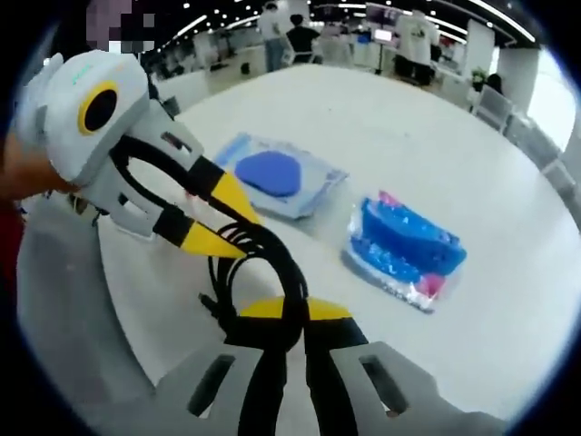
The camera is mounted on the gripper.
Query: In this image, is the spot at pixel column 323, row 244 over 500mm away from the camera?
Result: No.
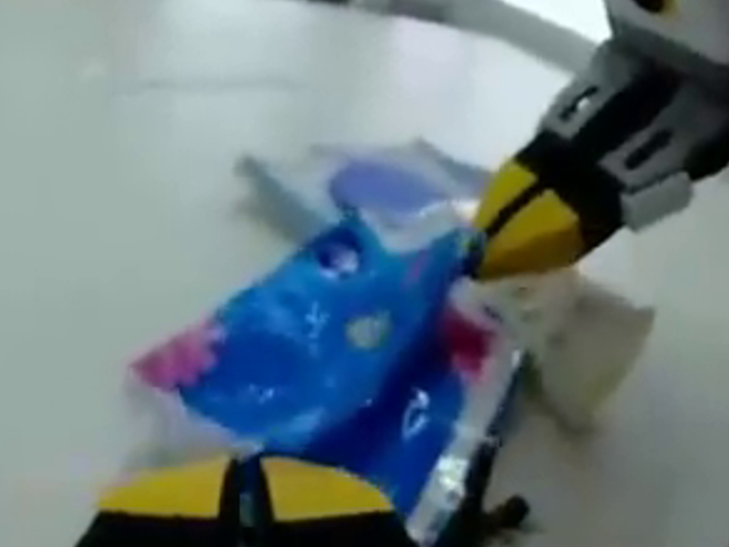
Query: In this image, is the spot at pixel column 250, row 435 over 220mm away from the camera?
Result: No.
